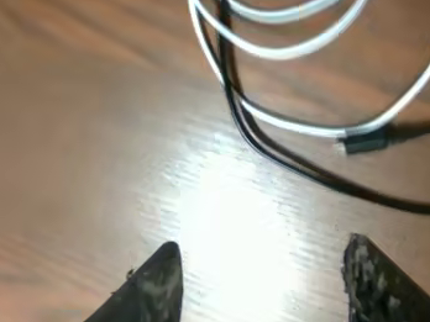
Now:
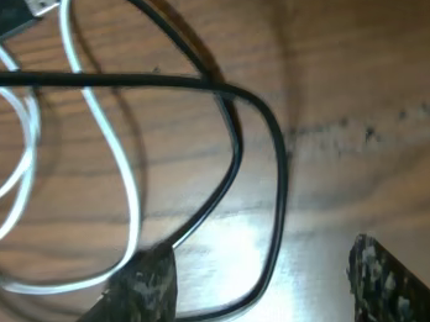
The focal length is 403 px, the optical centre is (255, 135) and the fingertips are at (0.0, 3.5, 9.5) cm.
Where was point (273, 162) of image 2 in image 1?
out of view
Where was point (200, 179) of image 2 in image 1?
out of view
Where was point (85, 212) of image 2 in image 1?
[356, 68]
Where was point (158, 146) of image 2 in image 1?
out of view
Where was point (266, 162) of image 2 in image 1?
out of view
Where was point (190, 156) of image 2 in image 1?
out of view
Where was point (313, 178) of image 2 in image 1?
out of view
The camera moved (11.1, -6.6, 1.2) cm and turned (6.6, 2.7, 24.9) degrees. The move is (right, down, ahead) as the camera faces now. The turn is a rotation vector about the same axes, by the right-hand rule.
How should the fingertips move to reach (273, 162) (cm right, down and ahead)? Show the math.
Same point in image 1: out of view, so can't triangulate
Estimated depth ≈ 18.2 cm
Right of the camera = (x - centre x) × depth / focal length = (273 - 255) × 18.2 / 403 = 0.8 cm
Down from the camera = (y - centre y) × depth / focal length = (162 - 135) × 18.2 / 403 = 1.2 cm
From the fingertips = (right, down, depth) - fingertips = (0.8, 1.2, 18.2) - (0.0, 3.5, 9.5) = (0.8, -2.3, 8.7) cm
Between the fingers? no
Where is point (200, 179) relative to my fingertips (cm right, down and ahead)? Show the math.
Same point in image 1: out of view, so can't triangulate
Estimated depth ≈ 18.7 cm
Right of the camera = (x - centre x) × depth / focal length = (200 - 255) × 18.7 / 403 = -2.6 cm
Down from the camera = (y - centre y) × depth / focal length = (179 - 135) × 18.7 / 403 = 2.0 cm
From the fingertips = (right, down, depth) - fingertips = (-2.6, 2.0, 18.7) - (0.0, 3.5, 9.5) = (-2.6, -1.5, 9.2) cm
Between the fingers? no
